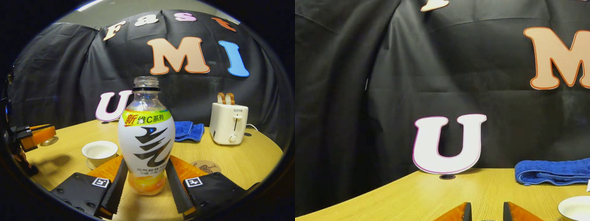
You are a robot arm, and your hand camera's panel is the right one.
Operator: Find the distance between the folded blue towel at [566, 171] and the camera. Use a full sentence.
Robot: Seen from the camera, the folded blue towel at [566, 171] lies at a depth of 40.1 centimeters.
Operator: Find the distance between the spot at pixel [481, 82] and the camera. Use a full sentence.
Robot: Seen from the camera, the spot at pixel [481, 82] lies at a depth of 75.6 centimeters.
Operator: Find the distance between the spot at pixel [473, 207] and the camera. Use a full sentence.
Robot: Seen from the camera, the spot at pixel [473, 207] lies at a depth of 31.9 centimeters.
